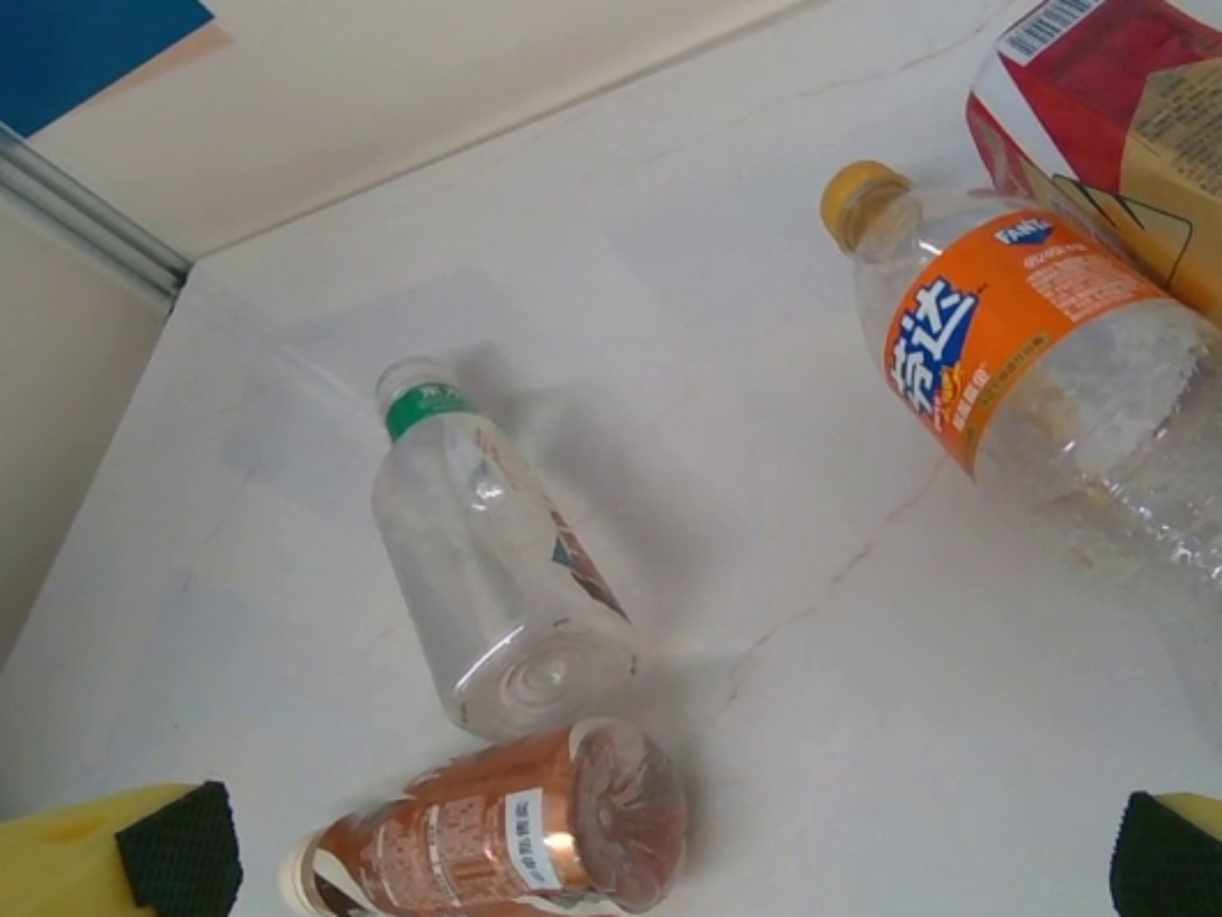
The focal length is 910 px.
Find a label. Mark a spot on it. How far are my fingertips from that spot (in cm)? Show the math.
Where the fingertips would meet: pixel (674, 833), depth ~ 9.4 cm
Label: pixel (1025, 279), depth ~ 23.5 cm
Forward = object depth - fingertip depth = 23.5 - 9.4 = 14.1 cm
Right of the fingertips ~ 9.4 cm
Down from the fingertips ~ -9.4 cm
Total distance = sqrt(forward**2 + right**2 + down**2) = sqrt(14.1**2 + 9.4**2 + (-9.4)**2) = 19.4 cm
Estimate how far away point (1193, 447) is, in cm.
20.1
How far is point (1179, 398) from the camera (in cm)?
20.5
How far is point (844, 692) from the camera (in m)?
0.285
